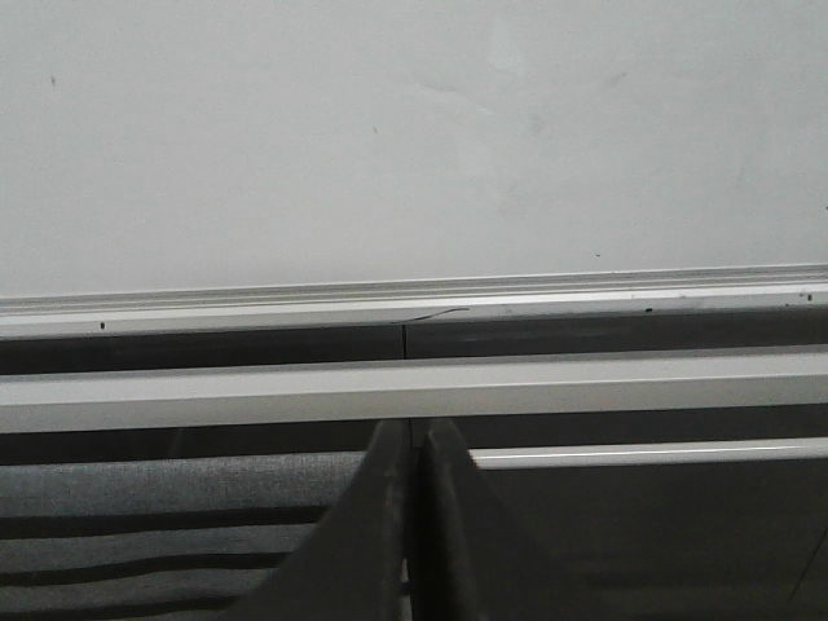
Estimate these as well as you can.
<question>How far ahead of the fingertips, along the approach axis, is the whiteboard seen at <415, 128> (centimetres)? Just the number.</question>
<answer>13.2</answer>
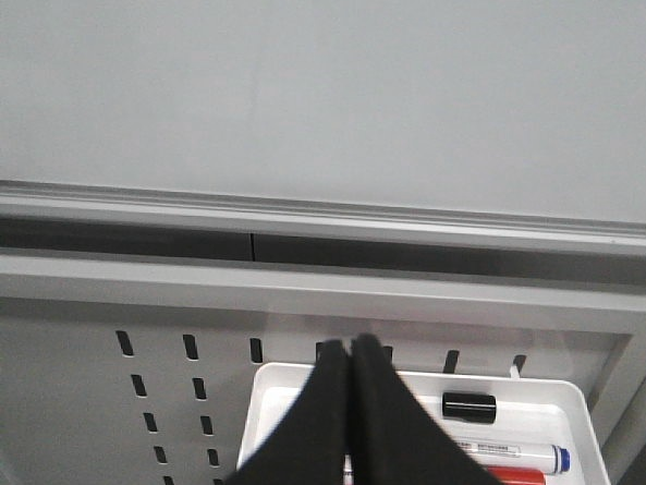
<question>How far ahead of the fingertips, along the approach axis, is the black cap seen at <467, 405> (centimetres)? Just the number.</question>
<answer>17.4</answer>
